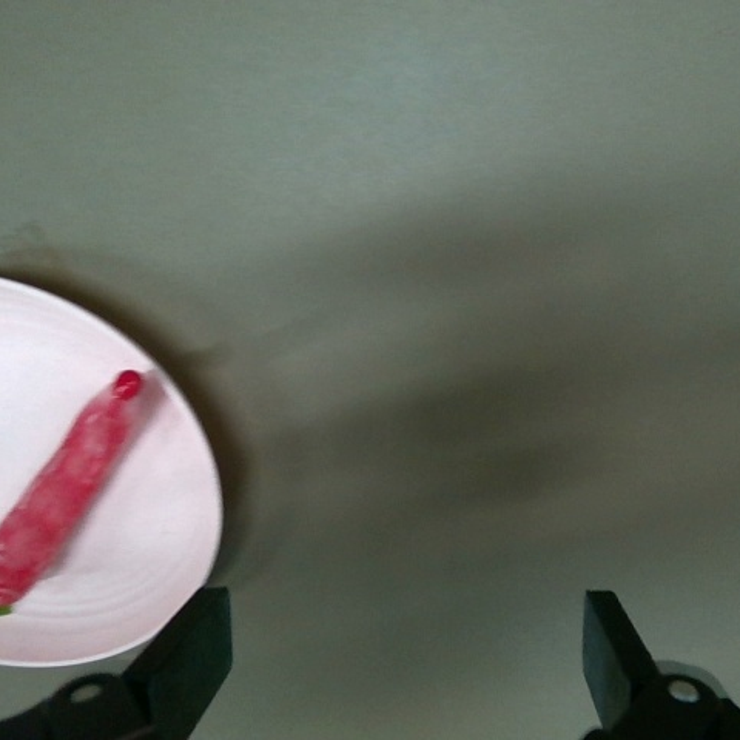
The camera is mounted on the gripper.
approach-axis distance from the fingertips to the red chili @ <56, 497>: 10.7 centimeters.
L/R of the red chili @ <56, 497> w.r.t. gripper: Left.
